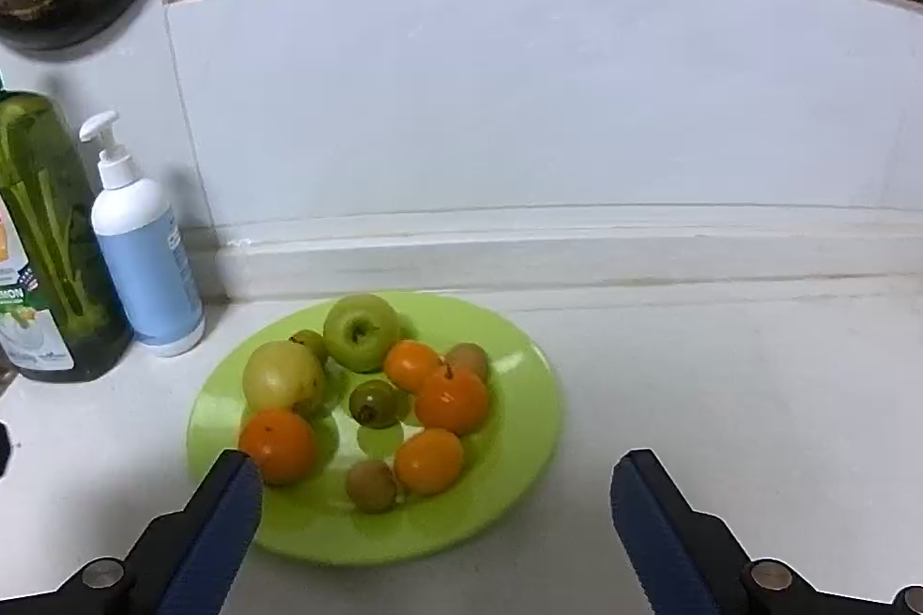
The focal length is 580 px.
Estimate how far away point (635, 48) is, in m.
0.36
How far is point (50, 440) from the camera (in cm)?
33.9
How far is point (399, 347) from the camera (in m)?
0.35
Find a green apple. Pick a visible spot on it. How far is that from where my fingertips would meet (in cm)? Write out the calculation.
Where the fingertips would meet: at (440, 457), depth ≈ 12.9 cm
Green apple: at (362, 327), depth ≈ 35.7 cm
Forward = object depth - fingertip depth = 35.7 - 12.9 = 22.8 cm
Right of the fingertips ≈ -4.6 cm
Down from the fingertips ≈ -1.8 cm
Straight-line distance = √(forward² + right² + down²) = √(22.8² + (-4.6)² + (-1.8)²) = 23.3 cm
